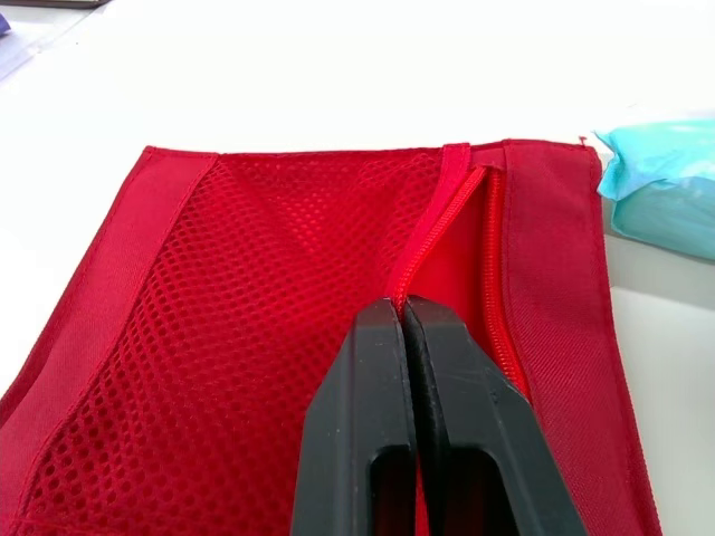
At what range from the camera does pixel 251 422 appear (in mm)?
105

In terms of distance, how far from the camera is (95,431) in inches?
4.26

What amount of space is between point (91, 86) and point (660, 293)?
0.296m

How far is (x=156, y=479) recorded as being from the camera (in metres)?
0.100

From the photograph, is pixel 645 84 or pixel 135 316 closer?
pixel 135 316

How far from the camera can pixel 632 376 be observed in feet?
0.375

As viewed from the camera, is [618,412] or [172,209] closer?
[618,412]

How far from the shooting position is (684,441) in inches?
4.08

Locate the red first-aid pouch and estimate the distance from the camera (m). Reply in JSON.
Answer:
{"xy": [225, 290], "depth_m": 0.129}

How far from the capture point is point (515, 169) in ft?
0.450

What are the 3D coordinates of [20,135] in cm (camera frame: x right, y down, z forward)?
(-17.5, -7.1, 22.1)

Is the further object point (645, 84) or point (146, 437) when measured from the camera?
point (645, 84)

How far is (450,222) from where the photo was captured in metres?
0.120

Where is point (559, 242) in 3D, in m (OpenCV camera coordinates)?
(0.059, -0.009, 0.129)

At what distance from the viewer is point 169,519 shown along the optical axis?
9.5 cm

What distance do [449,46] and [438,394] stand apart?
8.71 inches

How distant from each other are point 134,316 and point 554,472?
0.117m

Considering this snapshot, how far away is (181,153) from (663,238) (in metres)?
0.177
